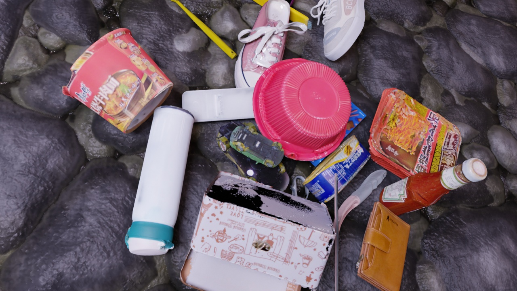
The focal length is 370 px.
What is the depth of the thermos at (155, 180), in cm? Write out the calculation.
Opposite edges: (171, 106), (147, 255)
Real span across the line of sight: about 23.1 cm
Span in pixels = sqrt((171 - 147)^2 + (255 - 106)^2) = 151 px
Distance from the camera = focal length * real span / span in pixels = 370 * 23.1 / 151 = 56.6 cm
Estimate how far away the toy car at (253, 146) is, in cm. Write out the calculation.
Opposite edges: (231, 132), (282, 160)
Real span across the line of sight: about 9.3 cm
Span in pixels = sqrt((282 - 231)^2 + (160 - 132)^2) = 58 px
Distance from the camera = focal length * real span / span in pixels = 370 * 9.3 / 58 = 59.3 cm
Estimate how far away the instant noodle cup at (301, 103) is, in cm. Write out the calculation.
Opposite edges: (301, 58), (301, 160)
Real span across the line of sight: about 17.8 cm
Span in pixels = 160 - 58 = 102 px
Distance from the camera = focal length * real span / span in pixels = 370 * 17.8 / 102 = 64.6 cm
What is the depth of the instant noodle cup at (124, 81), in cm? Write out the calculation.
Opposite edges: (84, 50), (150, 116)
Real span across the line of sight: about 14.4 cm
Span in pixels = sqrt((150 - 84)^2 + (116 - 50)^2) = 93 px
Distance from the camera = focal length * real span / span in pixels = 370 * 14.4 / 93 = 57.3 cm
